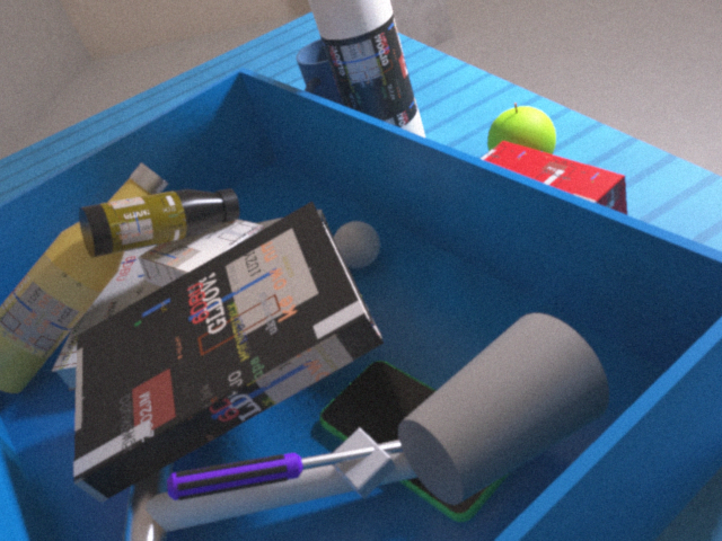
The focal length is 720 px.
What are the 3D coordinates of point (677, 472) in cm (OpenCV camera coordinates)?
(17.1, 10.9, 38.3)

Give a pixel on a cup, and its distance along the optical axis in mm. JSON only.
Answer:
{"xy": [504, 408], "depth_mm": 375}

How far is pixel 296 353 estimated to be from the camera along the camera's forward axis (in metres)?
0.460

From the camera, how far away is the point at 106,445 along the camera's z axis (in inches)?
18.74

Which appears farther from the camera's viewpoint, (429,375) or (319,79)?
(319,79)

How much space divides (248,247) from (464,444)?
10.49 inches

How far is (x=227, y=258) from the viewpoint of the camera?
1.853ft

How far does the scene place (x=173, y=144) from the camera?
776 millimetres

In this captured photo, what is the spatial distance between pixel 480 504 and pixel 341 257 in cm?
20.9

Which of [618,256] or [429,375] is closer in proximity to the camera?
[618,256]

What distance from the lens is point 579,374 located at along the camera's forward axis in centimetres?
39.1

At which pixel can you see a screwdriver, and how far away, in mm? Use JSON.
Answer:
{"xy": [258, 471], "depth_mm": 412}

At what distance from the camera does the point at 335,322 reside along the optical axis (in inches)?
18.27

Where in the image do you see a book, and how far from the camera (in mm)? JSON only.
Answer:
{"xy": [214, 351], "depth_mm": 495}

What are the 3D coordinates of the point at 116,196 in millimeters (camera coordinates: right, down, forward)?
(-221, -67, 654)

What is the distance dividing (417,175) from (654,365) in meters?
0.241

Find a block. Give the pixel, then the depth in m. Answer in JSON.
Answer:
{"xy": [366, 467], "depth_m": 0.433}

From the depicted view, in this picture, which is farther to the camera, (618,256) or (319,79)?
(319,79)

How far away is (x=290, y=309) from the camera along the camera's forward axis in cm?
49.2

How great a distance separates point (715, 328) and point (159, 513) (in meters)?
0.352

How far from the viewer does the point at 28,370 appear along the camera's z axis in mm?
643
